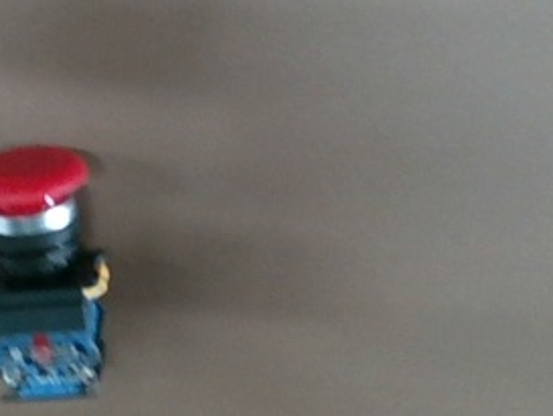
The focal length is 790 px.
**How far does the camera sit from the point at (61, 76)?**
The camera is 24.2cm from the point at (61, 76).

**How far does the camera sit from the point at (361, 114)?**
The camera is 26.0cm from the point at (361, 114).

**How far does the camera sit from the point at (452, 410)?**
The camera is 30.4cm from the point at (452, 410).

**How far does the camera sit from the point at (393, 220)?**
The camera is 27.5cm from the point at (393, 220).

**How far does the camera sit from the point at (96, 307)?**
The camera is 25.8cm from the point at (96, 307).

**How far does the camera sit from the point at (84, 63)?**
The camera is 24.1cm from the point at (84, 63).

